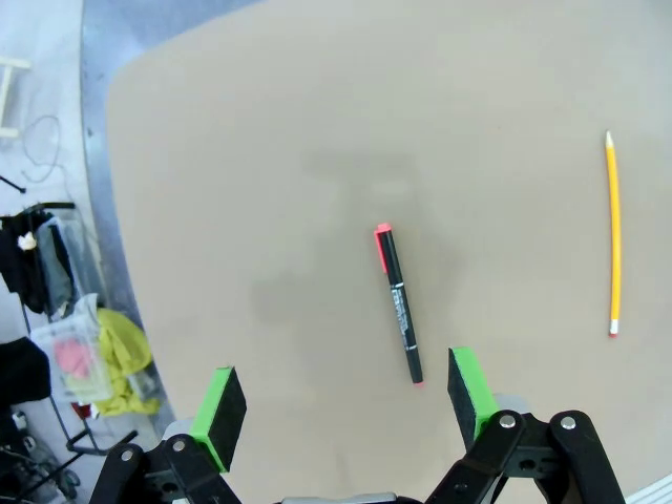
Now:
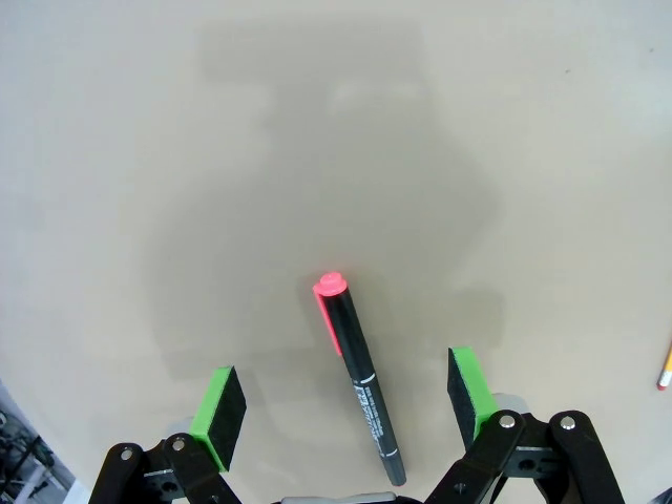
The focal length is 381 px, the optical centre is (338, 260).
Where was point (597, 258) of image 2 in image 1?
[529, 227]
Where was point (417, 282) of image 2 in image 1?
[425, 233]
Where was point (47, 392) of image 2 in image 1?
[183, 308]
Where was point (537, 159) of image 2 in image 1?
[484, 172]
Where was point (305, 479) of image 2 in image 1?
[354, 379]
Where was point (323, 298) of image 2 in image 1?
[378, 235]
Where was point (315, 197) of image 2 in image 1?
[377, 188]
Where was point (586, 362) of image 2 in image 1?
[537, 299]
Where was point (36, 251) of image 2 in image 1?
[214, 208]
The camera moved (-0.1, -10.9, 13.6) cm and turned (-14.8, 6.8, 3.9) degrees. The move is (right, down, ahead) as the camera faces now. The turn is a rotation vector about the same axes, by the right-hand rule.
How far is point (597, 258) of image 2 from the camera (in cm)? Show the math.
In image 1: (529, 227)
Lens distortion: too large to triangulate
Estimated depth ≈ 14.6 cm
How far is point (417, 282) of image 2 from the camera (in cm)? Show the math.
In image 1: (425, 233)
Lens distortion: small
Corrected for the turn = (425, 233) rotated by (14.8, -6.8, -3.9) degrees = (376, 127)
Disparity in y = 127 - 282 = -155 px
Pixels from centre = 127 - 260 = -133 px
Depth = (focal length · move down - pixels from centre · move ahead) / disparity = (381 · (-10.9) - (-133) · 13.6) / (-155) = (-4152.9 - (-1808.8)) / (-155) = -2344.1 / (-155) = 15.1 cm
